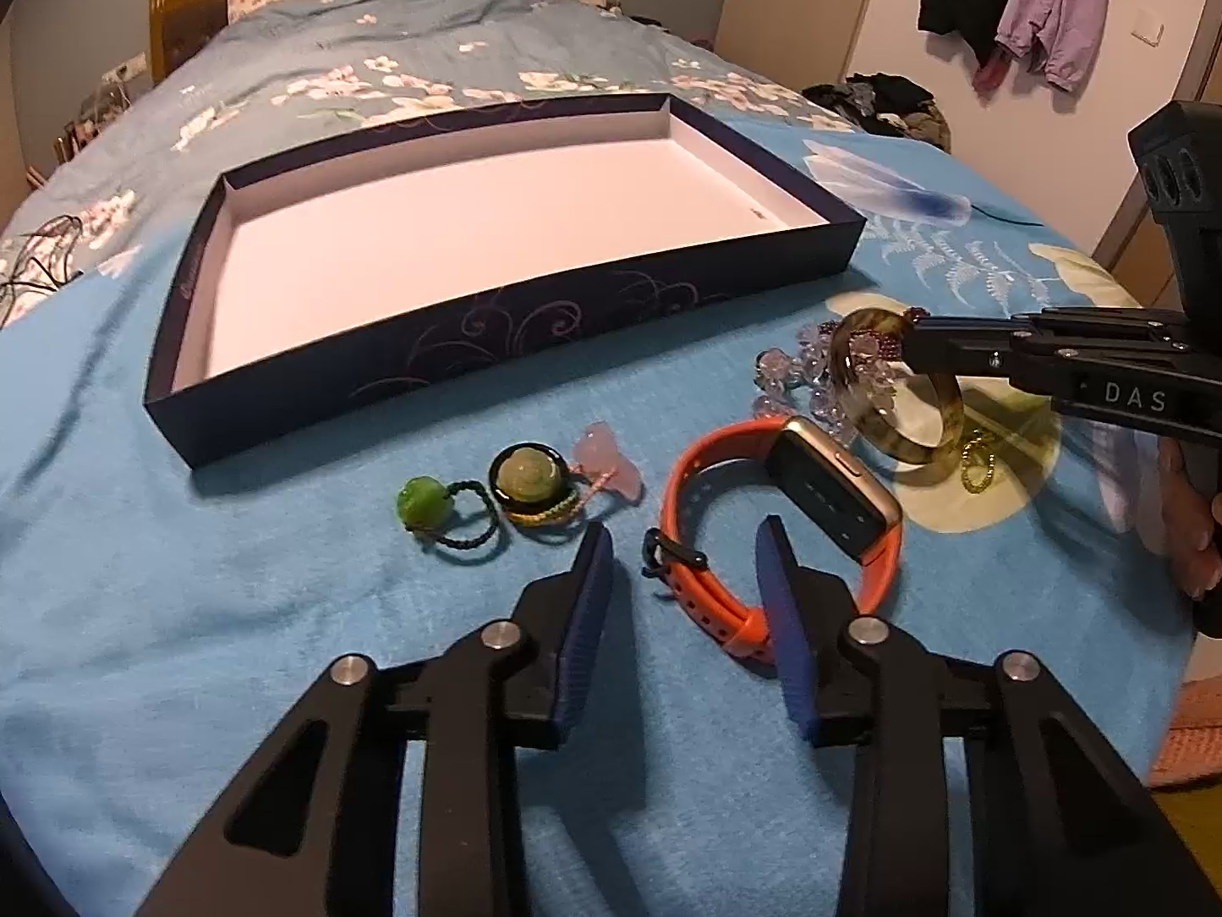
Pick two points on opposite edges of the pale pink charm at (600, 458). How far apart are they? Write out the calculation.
Physical size ~ 2.2 cm
Edges: (583, 433), (628, 501)
Apparent size = sqrt((628 - 583)**2 + (501 - 433)**2) = 82 px
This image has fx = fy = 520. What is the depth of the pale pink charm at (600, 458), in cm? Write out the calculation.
Distance = focal length * physical size / apparent size = 520 * 2.2 / 82 = 14.0 cm
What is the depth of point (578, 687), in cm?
7.4
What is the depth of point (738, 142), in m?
0.283
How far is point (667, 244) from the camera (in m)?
0.234
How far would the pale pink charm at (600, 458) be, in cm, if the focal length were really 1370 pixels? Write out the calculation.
Distance = focal length * physical size / apparent size = 1370 * 2.2 / 82 = 36.8 cm
